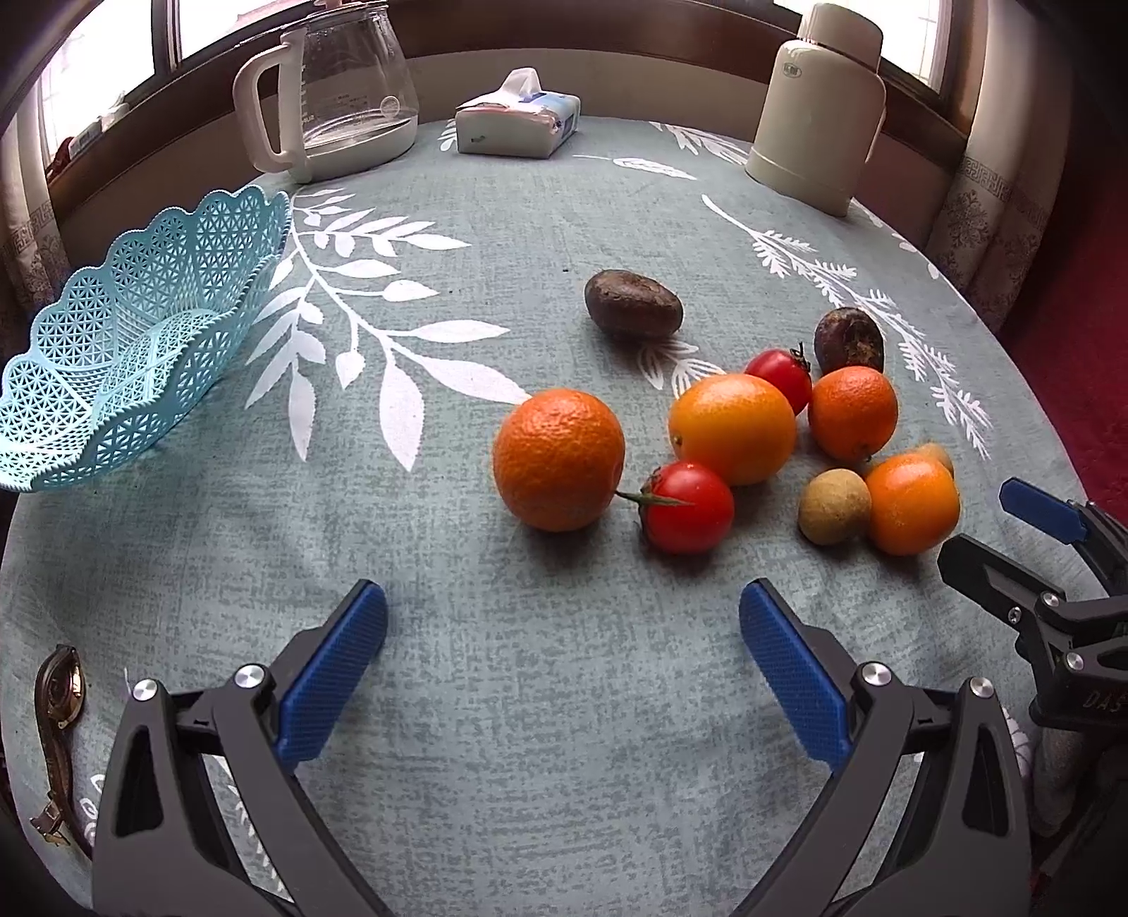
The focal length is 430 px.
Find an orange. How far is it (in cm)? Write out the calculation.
Location: (562, 447)
Edge pixels: (545, 530), (569, 389)
Apparent size = sqrt((569 - 545)^2 + (530 - 389)^2) = 143 px
Real size ≈ 3.8 cm
Distance from the camera = focal length * real size / apparent size = 430 * 3.8 / 143 = 11.4 cm
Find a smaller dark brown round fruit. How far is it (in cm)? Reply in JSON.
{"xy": [628, 304], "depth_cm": 16.2}
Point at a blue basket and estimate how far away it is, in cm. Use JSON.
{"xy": [213, 265], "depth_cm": 18.6}
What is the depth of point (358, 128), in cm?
30.0
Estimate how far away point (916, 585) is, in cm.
11.7
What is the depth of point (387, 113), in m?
0.301
